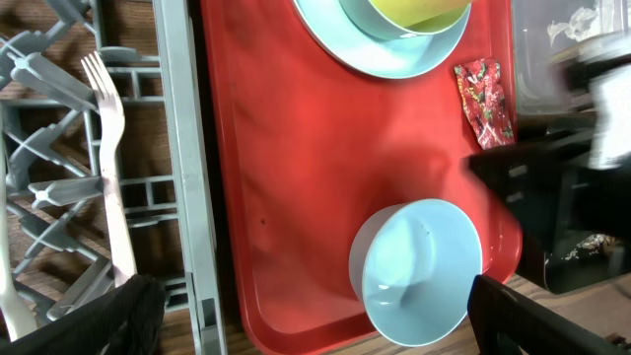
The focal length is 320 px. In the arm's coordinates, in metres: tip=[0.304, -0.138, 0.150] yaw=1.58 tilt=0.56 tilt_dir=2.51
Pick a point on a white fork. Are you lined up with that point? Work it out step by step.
White fork: pixel (108, 148)
Spot straight below the gripper: (241, 221)
Offset right in the image: about -0.080 m
Offset up in the image: about 0.049 m
Image right, in the arm's axes = (cos(yaw), sin(yaw)) = (cos(1.58), sin(1.58)) = (-0.009, 1.000)
Image up, in the arm's axes = (-sin(yaw), cos(yaw)) = (-1.000, -0.009)
Move = offset right * image right + offset up * image up = -0.080 * (-0.009, 1.000) + 0.049 * (-1.000, -0.009) = (-0.048, -0.080) m
New position = tip + move = (0.304, -0.138) + (-0.048, -0.080) = (0.256, -0.218) m
Distance to move = sqrt((-0.048)^2 + (-0.080)^2) = 0.093 m
Lined up (within 0.02 m)? 0.093 >= 0.02, so no
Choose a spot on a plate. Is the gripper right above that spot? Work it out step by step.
Plate: pixel (384, 49)
Spot straight below the gripper: (241, 221)
Offset right in the image: about 0.120 m
Offset up in the image: about 0.145 m
Image right, in the arm's axes = (cos(yaw), sin(yaw)) = (cos(1.58), sin(1.58)) = (-0.009, 1.000)
Image up, in the arm's axes = (-sin(yaw), cos(yaw)) = (-1.000, -0.009)
Move = offset right * image right + offset up * image up = 0.120 * (-0.009, 1.000) + 0.145 * (-1.000, -0.009) = (-0.146, 0.119) m
New position = tip + move = (0.304, -0.138) + (-0.146, 0.119) = (0.158, -0.019) m
Distance to move = sqrt((-0.146)^2 + 0.119^2) = 0.188 m
Lined up (within 0.02 m)? 0.188 >= 0.02, so no
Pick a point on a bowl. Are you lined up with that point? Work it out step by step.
Bowl: pixel (419, 271)
Spot straight below the gripper: (241, 221)
Offset right in the image: about 0.167 m
Offset up in the image: about -0.057 m
Image right, in the arm's axes = (cos(yaw), sin(yaw)) = (cos(1.58), sin(1.58)) = (-0.009, 1.000)
Image up, in the arm's axes = (-sin(yaw), cos(yaw)) = (-1.000, -0.009)
Move = offset right * image right + offset up * image up = 0.167 * (-0.009, 1.000) + (-0.057) * (-1.000, -0.009) = (0.055, 0.168) m
New position = tip + move = (0.304, -0.138) + (0.055, 0.168) = (0.359, 0.030) m
Distance to move = sqrt(0.055^2 + 0.168^2) = 0.177 m
Lined up (within 0.02 m)? 0.177 >= 0.02, so no
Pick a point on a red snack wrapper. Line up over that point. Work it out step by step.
Red snack wrapper: pixel (485, 102)
Spot straight below the gripper: (241, 221)
Offset right in the image: about 0.241 m
Offset up in the image: about 0.111 m
Image right, in the arm's axes = (cos(yaw), sin(yaw)) = (cos(1.58), sin(1.58)) = (-0.009, 1.000)
Image up, in the arm's axes = (-sin(yaw), cos(yaw)) = (-1.000, -0.009)
Move = offset right * image right + offset up * image up = 0.241 * (-0.009, 1.000) + 0.111 * (-1.000, -0.009) = (-0.113, 0.240) m
New position = tip + move = (0.304, -0.138) + (-0.113, 0.240) = (0.191, 0.102) m
Distance to move = sqrt((-0.113)^2 + 0.240^2) = 0.265 m
Lined up already (within 0.02 m)? 0.265 >= 0.02, so no
